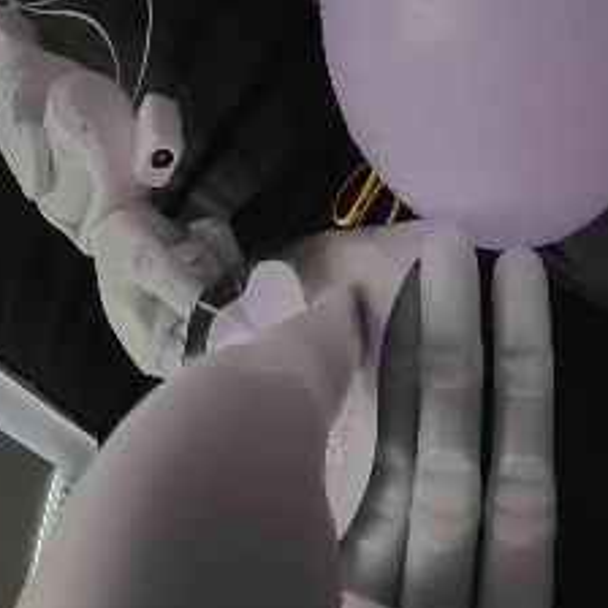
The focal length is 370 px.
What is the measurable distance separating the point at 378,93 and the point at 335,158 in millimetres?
1107

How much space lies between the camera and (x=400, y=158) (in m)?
0.151

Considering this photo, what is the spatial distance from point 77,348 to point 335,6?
5.160ft

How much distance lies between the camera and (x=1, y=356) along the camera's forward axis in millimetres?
1330

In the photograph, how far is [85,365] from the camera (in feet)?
4.645

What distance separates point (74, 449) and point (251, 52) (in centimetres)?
154.5

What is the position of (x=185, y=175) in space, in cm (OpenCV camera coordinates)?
(-37.8, -35.3, 117.4)

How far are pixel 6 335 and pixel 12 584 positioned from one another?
854 mm

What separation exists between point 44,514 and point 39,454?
229 millimetres

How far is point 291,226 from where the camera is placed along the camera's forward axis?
1.260 m

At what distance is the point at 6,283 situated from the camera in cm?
117.2

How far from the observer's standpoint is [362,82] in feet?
0.476

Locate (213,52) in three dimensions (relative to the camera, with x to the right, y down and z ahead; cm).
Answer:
(-24.9, -60.8, 101.3)

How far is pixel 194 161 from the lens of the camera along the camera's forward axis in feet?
3.805

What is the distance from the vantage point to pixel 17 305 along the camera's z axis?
48.29 inches

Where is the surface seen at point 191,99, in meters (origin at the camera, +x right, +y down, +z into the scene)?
(-0.329, -0.519, 1.068)

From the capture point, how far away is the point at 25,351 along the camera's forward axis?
1337 mm

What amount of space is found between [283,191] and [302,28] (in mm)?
424
